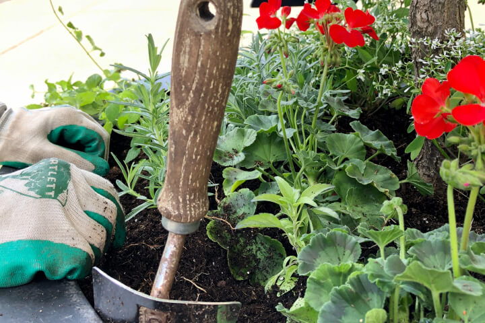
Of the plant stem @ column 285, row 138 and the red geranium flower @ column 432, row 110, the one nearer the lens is the red geranium flower.
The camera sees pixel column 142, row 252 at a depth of 26.6 in.
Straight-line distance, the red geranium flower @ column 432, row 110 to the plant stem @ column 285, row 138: 6.7 in.
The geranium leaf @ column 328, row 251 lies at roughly 22.4 in from the camera.
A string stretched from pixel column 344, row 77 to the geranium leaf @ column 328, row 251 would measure 12.9 in.
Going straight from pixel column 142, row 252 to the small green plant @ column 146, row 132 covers 5.1 in.
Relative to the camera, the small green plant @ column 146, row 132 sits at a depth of 29.7 in.
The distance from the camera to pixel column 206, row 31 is 19.5 in.
